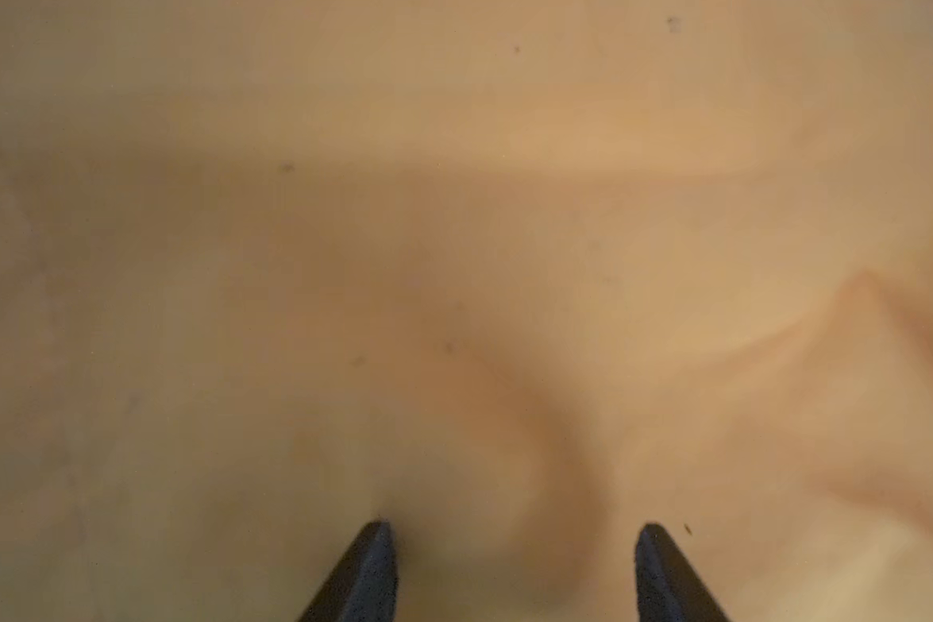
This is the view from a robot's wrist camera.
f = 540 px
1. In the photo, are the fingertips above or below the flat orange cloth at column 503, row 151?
Below
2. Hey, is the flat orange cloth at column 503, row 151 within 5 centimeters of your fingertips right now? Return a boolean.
False
